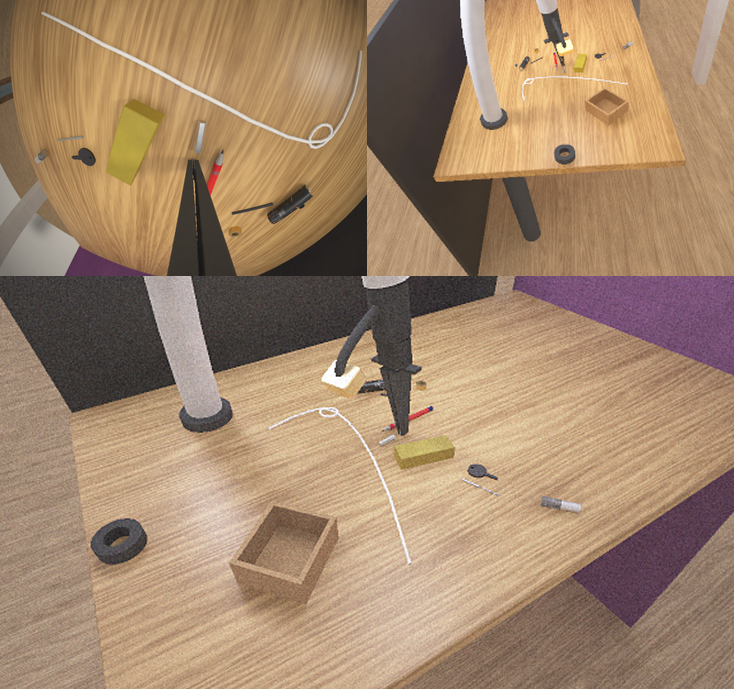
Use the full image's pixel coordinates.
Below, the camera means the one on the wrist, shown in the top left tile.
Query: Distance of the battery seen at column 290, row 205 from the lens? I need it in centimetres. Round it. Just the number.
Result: 17
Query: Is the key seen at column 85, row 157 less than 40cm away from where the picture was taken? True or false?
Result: True.
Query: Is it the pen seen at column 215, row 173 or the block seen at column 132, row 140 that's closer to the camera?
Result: block
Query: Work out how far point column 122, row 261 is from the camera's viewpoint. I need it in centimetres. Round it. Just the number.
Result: 46
